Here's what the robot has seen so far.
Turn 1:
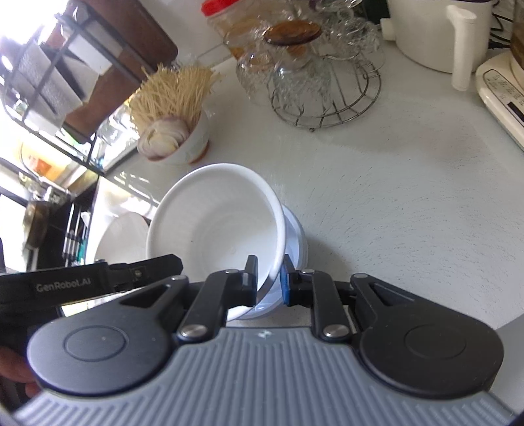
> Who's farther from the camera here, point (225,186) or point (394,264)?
point (394,264)
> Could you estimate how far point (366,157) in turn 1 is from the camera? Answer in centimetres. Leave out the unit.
25.9
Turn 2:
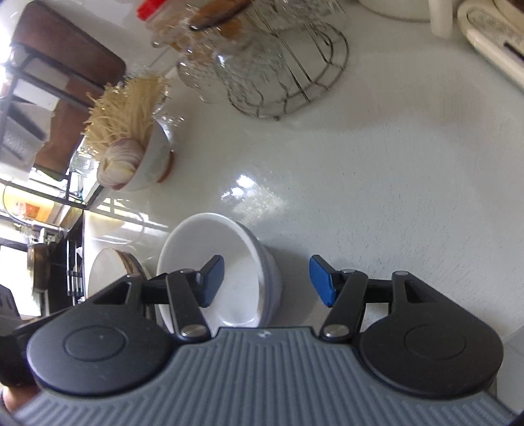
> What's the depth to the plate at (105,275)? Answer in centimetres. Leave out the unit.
30.5
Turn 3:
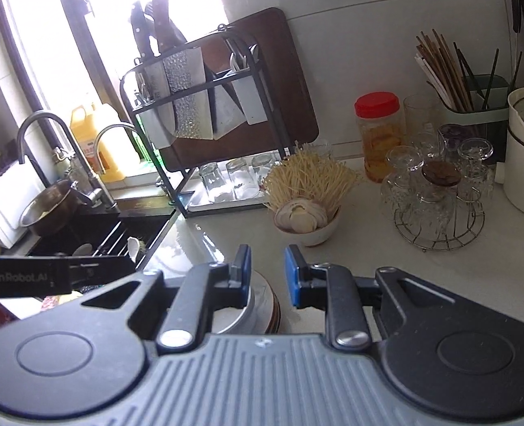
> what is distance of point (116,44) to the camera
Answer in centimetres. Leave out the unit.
76.4
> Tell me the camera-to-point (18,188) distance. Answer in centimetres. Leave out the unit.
94.5
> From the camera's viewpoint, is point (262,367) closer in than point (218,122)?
yes
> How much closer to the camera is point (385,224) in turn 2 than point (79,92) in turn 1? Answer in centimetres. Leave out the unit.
16.1
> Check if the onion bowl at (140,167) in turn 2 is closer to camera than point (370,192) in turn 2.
no
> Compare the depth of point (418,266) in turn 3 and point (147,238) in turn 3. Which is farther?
point (147,238) in turn 3
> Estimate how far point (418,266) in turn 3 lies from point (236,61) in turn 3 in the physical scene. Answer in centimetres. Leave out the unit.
45.8
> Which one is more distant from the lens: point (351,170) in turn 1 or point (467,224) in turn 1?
point (351,170) in turn 1
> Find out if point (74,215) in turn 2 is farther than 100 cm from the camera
no
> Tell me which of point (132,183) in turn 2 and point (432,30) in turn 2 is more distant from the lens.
point (132,183) in turn 2
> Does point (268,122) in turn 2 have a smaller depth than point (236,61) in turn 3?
yes
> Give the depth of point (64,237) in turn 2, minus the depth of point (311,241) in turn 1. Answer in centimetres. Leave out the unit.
36.5
